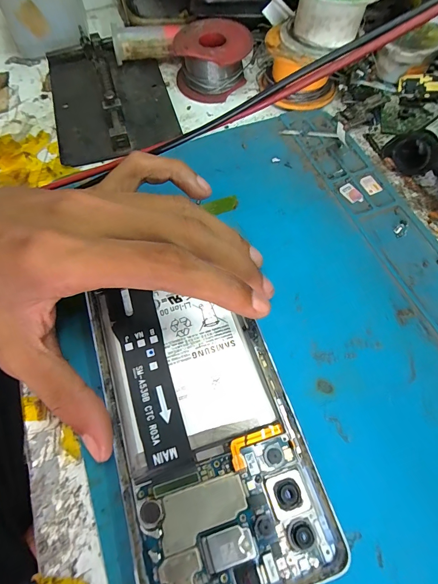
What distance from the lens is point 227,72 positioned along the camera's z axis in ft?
0.710

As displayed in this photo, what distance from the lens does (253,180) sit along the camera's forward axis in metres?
0.194

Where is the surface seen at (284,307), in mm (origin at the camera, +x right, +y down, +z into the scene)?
(32, 8, 158)

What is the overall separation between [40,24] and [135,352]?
0.801 feet

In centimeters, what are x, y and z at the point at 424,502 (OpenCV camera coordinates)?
(7.9, 8.1, 12.6)

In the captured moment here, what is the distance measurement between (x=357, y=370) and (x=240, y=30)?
0.223 metres

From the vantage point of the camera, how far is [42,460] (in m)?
0.128

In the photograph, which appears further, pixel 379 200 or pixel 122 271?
pixel 379 200

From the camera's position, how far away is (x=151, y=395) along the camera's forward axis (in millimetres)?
129

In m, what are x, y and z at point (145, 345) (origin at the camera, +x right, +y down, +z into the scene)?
(-0.033, 0.024, 0.139)

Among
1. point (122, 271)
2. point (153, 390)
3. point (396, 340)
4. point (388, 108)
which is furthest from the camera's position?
point (388, 108)

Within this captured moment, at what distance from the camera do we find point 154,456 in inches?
4.78

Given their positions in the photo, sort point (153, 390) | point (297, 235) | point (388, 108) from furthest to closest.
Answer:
point (388, 108) > point (297, 235) > point (153, 390)

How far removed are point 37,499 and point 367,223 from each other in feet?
0.673

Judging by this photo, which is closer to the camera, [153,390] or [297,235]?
[153,390]

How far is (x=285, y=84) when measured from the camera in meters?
0.142

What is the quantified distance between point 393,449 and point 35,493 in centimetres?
14.6

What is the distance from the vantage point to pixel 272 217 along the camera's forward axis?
0.607 feet

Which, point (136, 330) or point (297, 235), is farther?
point (297, 235)

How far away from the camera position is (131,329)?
0.141m

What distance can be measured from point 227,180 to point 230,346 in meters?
0.104

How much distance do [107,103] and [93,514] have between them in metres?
0.224

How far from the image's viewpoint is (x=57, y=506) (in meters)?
0.122
